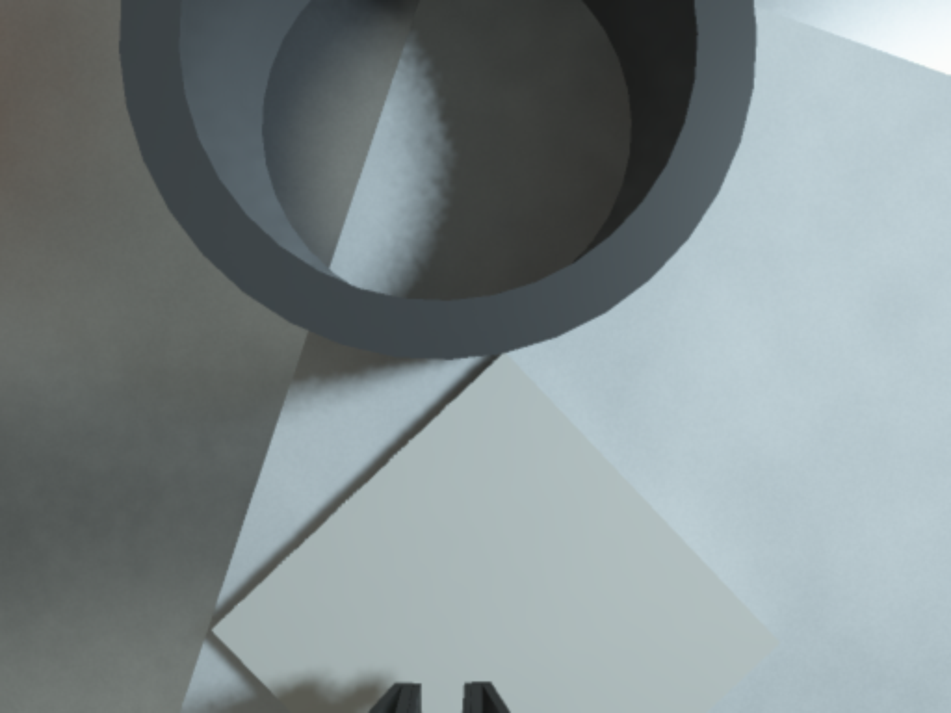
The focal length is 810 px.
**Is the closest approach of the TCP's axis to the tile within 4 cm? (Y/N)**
Y

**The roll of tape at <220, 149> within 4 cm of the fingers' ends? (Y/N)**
N

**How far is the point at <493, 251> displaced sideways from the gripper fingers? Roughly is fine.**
1 cm right

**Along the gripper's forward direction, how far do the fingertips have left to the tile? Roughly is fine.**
2 cm

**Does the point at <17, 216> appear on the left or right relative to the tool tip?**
left

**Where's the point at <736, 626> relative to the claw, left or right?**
right

